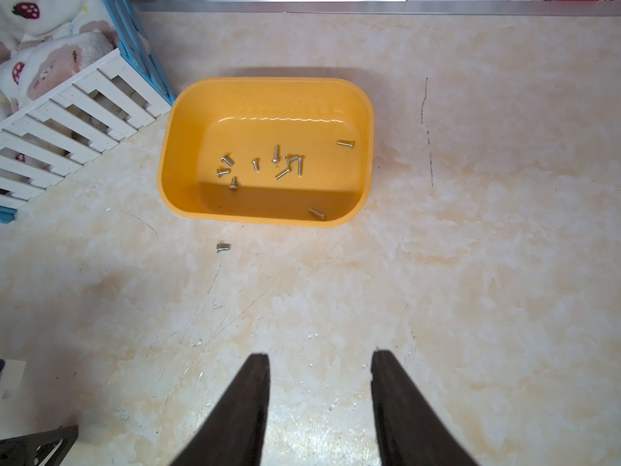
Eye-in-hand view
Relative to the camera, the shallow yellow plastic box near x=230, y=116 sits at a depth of 39 cm.
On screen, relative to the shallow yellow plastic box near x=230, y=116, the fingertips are lower.
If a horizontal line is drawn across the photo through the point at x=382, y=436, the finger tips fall above it.
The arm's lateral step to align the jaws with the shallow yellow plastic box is 12 cm to the left.
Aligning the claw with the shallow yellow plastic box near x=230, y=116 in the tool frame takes 12 cm to the left and 3 cm up.
